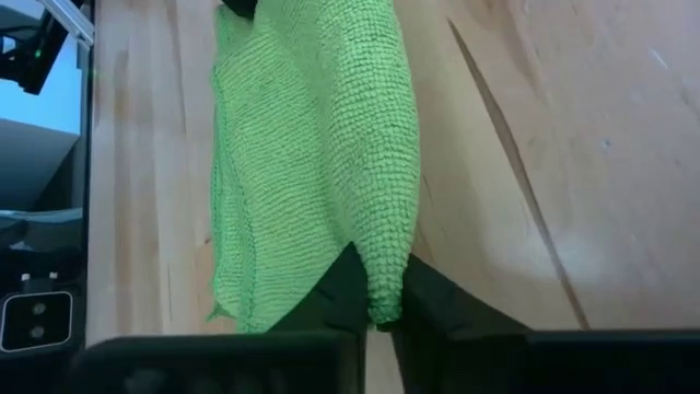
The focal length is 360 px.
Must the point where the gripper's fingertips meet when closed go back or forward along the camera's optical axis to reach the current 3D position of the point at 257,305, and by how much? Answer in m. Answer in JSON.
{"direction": "forward", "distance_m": 0.033}

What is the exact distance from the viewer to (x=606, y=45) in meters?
0.089

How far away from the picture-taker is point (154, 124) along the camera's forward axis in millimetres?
262

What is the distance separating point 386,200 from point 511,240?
0.037 m

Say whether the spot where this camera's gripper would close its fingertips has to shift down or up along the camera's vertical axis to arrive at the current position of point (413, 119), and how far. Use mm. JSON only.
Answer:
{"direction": "up", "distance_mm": 41}

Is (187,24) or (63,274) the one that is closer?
(187,24)

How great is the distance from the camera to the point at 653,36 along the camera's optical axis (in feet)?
0.272

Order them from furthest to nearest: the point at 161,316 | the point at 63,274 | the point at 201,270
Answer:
the point at 63,274
the point at 161,316
the point at 201,270

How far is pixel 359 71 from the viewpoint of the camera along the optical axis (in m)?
0.108

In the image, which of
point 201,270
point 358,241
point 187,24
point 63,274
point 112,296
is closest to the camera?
point 358,241

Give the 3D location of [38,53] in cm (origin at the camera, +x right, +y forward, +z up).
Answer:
(-48.2, 54.9, 22.3)

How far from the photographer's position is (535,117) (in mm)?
97

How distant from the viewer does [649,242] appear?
79 millimetres

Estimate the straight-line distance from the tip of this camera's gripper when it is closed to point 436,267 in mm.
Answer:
17

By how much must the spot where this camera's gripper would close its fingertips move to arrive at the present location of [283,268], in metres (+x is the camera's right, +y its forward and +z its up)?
(-0.035, 0.028, -0.009)

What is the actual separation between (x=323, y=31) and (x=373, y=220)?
7.1cm

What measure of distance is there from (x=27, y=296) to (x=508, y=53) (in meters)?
0.368

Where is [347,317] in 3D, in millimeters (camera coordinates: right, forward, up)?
(0, 62, -21)

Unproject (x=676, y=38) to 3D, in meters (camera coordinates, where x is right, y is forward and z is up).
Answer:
(0.075, 0.080, 0.036)

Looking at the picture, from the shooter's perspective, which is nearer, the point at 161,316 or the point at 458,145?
the point at 458,145

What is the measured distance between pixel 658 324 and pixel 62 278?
390mm

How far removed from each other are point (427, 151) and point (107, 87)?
1.188 ft

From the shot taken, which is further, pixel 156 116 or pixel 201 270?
pixel 156 116

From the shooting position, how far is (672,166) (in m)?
0.078

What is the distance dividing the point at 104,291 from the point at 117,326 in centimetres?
4.2

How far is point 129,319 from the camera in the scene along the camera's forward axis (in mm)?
251

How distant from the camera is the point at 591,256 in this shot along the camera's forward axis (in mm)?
86
